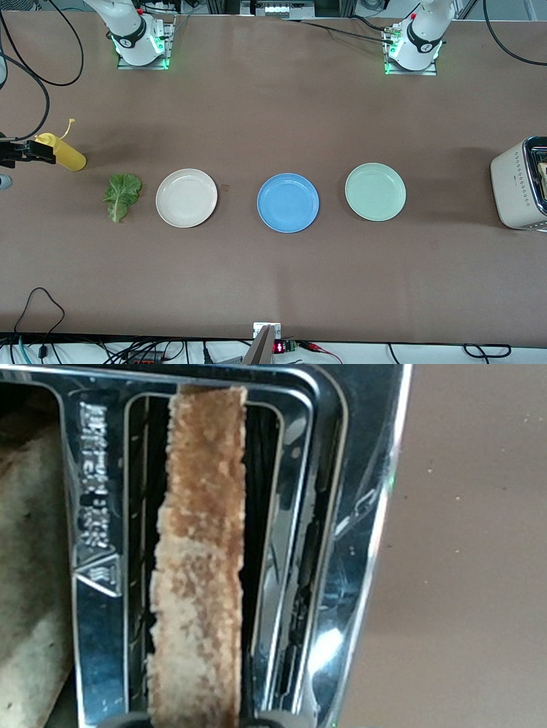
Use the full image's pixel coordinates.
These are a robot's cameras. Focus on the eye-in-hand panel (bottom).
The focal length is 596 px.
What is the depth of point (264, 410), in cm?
14.2
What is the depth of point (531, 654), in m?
0.421
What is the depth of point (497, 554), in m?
0.380
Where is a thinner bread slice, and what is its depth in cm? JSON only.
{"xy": [199, 582], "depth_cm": 12.3}
